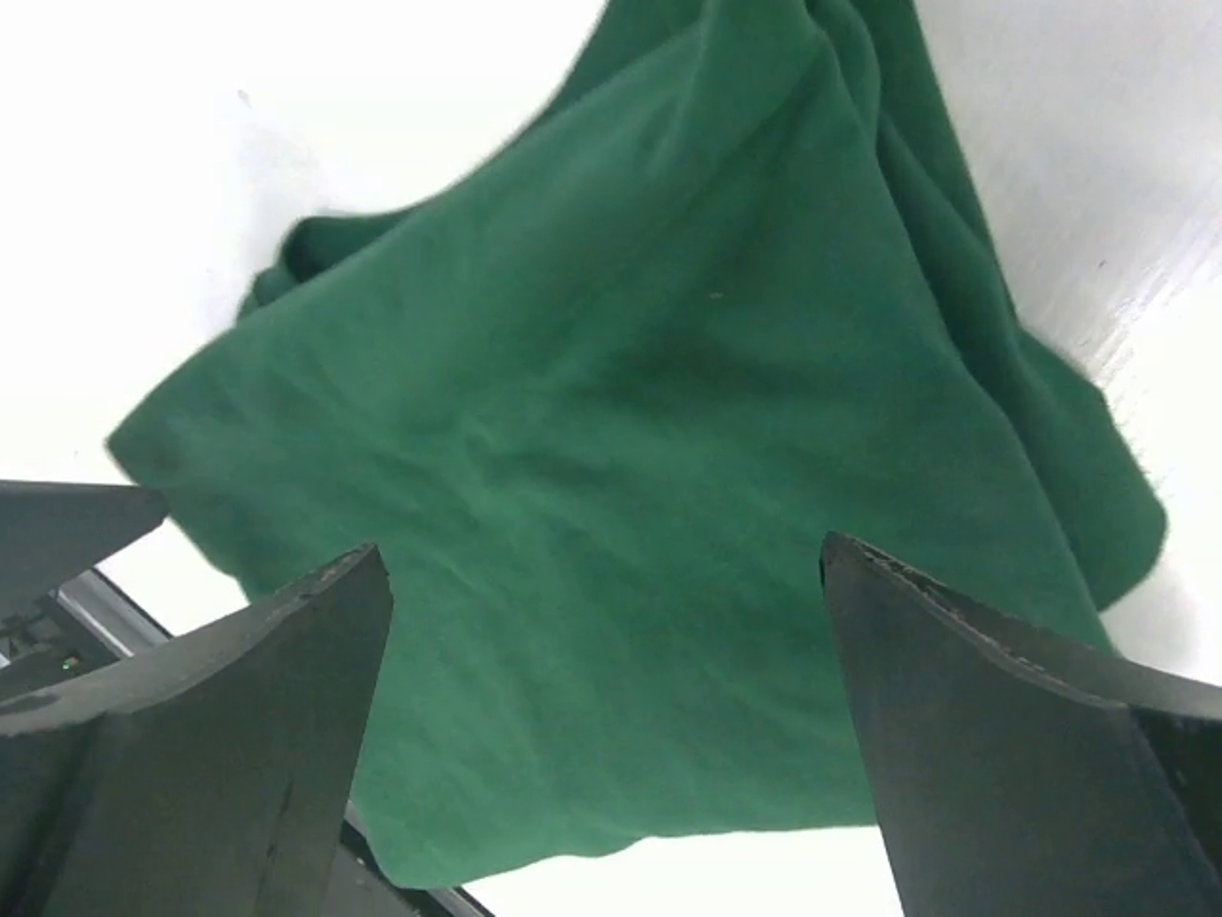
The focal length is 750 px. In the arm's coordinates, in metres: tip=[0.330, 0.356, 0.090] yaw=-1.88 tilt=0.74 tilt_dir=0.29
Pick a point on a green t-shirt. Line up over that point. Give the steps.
Green t-shirt: at (667, 440)
Where the gripper would land: (700, 485)
Offset right in the picture ≈ -0.008 m
Offset up in the picture ≈ 0.012 m
Picture right, in the arm's axes = (cos(yaw), sin(yaw)) = (cos(-1.88), sin(-1.88)) = (-0.304, -0.953)
Picture up, in the arm's axes = (-sin(yaw), cos(yaw)) = (0.953, -0.304)
Move = offset right × picture right + offset up × picture up = -0.008 × (-0.304, -0.953) + 0.012 × (0.953, -0.304) = (0.014, 0.004) m
Target = tip + move = (0.330, 0.356) + (0.014, 0.004) = (0.344, 0.360) m
Distance to move = √(0.014² + 0.004²) = 0.015 m
Lined up already (within 0.02 m)? 0.015 < 0.02, so yes
